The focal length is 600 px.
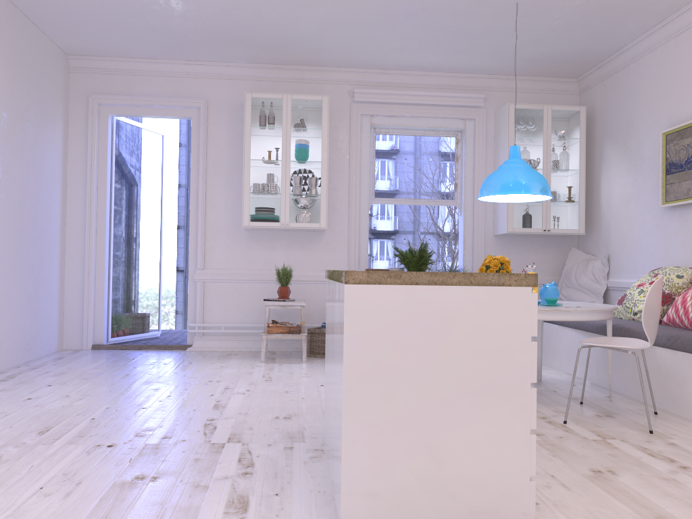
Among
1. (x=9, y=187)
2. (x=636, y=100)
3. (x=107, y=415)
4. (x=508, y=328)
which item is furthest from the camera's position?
(x=636, y=100)

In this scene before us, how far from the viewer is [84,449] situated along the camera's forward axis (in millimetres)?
2757

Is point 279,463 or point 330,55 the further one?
point 330,55

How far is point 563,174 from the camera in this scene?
19.9 ft

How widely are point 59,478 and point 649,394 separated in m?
3.47

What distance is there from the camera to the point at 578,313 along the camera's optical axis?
3699 millimetres

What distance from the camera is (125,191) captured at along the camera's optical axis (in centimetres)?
649

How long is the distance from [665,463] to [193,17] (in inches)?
182

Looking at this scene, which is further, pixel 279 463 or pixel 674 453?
pixel 674 453

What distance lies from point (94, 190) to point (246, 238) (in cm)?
158

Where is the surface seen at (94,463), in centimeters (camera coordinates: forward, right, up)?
(256, -108, -87)

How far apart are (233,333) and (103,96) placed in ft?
8.91

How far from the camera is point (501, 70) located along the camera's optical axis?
6.21 m

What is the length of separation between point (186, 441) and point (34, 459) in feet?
2.14

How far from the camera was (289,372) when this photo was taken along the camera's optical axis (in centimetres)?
486

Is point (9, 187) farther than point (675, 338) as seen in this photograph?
Yes

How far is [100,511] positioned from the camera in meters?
2.06

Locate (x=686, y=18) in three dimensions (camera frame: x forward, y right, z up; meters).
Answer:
(4.72, 2.68, 1.90)

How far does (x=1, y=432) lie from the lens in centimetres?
301

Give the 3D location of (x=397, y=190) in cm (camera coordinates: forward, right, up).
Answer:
(646, 55, 74)

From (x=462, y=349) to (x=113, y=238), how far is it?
17.1 feet

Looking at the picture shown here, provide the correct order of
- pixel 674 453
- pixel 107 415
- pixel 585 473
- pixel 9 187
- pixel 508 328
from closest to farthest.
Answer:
pixel 508 328, pixel 585 473, pixel 674 453, pixel 107 415, pixel 9 187

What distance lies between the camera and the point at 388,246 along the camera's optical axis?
9669mm
